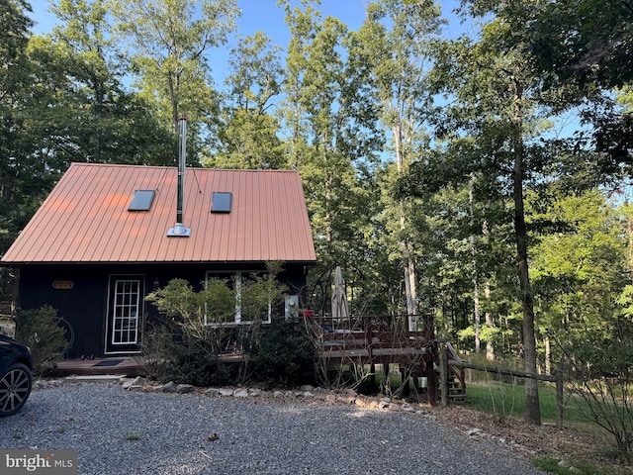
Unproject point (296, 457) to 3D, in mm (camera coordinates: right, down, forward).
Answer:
(-208, 2254, 4102)

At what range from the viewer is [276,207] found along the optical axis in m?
12.1

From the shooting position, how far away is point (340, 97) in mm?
21875

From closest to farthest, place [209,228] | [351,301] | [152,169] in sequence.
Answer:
[209,228] < [152,169] < [351,301]

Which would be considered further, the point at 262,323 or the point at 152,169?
the point at 152,169

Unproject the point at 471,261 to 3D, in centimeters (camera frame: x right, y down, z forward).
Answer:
(353, 55, 914)

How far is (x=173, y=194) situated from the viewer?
12281 mm

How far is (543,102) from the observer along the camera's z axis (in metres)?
7.94

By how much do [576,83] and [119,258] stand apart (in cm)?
952

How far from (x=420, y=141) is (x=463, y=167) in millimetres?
12280

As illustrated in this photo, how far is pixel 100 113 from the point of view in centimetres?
2114

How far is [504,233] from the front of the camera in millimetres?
8773

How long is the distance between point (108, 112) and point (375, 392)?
20.2 metres

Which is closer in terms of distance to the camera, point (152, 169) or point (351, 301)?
point (152, 169)

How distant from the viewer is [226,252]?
1018cm

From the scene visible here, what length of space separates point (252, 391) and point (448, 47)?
305 inches

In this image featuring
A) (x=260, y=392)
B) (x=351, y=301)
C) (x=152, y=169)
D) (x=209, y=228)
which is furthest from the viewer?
(x=351, y=301)

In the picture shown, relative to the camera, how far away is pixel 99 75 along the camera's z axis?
69.3ft

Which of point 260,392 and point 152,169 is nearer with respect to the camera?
point 260,392

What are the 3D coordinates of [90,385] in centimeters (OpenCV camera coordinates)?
(-403, 264, 714)

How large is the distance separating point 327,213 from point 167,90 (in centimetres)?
1309

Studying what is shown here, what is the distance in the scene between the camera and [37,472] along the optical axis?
3477mm

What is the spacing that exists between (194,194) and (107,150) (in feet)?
36.6
